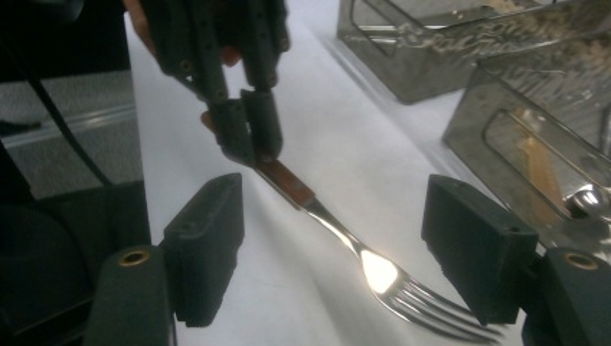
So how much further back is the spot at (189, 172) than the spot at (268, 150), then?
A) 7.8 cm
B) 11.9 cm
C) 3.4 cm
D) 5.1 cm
D
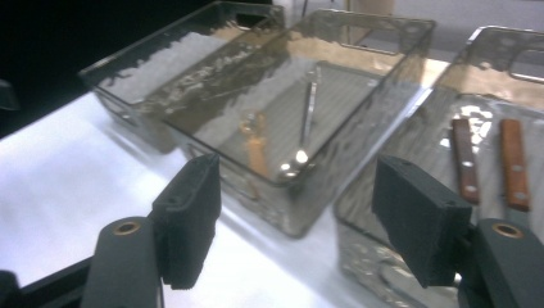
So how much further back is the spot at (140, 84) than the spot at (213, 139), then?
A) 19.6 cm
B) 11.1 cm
B
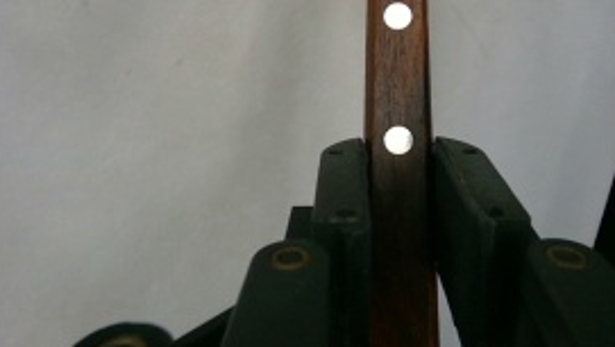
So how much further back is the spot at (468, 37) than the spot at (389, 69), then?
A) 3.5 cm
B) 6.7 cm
B
